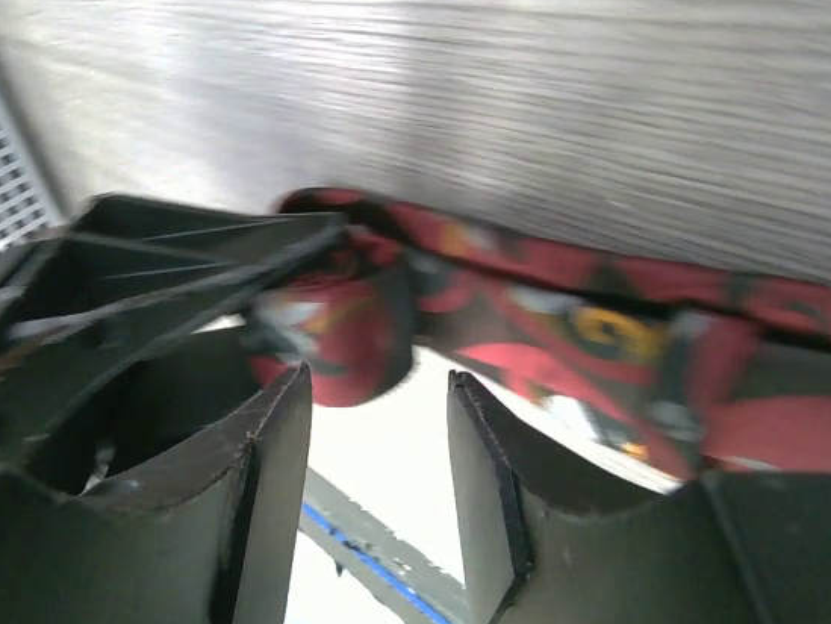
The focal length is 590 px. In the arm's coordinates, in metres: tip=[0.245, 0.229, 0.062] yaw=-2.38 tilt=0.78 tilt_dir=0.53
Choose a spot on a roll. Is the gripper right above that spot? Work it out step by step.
Roll: at (347, 344)
Going straight down, the gripper lands at: (463, 314)
Error right in the image ≈ -0.022 m
Error up in the image ≈ -0.009 m
Image right, in the arm's axes = (cos(yaw), sin(yaw)) = (cos(-2.38), sin(-2.38)) = (-0.724, -0.690)
Image up, in the arm's axes = (-sin(yaw), cos(yaw)) = (0.690, -0.724)
Move = error right · image right + error up · image up = -0.022 · (-0.724, -0.690) + (-0.009) · (0.690, -0.724) = (0.010, 0.022) m
Goal = tip + move = (0.245, 0.229) + (0.010, 0.022) = (0.255, 0.251) m
Distance to move = √(0.010² + 0.022²) = 0.024 m
Lined up (within 0.02 m)? 0.024 ≥ 0.02, so no
